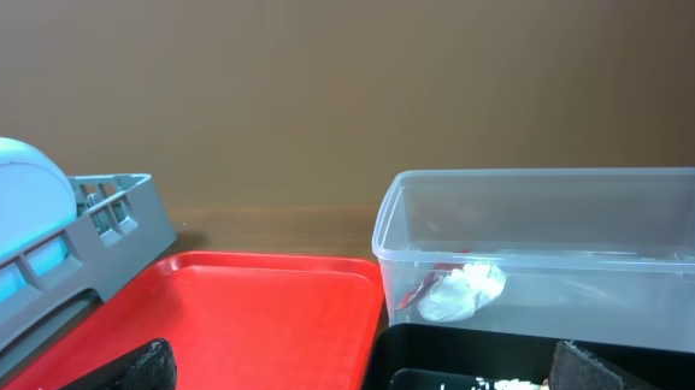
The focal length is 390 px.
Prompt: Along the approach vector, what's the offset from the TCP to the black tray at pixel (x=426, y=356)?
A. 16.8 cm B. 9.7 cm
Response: A

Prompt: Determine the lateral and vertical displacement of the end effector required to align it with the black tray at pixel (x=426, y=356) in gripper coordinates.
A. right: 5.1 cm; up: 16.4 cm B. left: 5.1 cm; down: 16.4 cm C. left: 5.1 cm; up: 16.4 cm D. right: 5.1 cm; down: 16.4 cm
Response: D

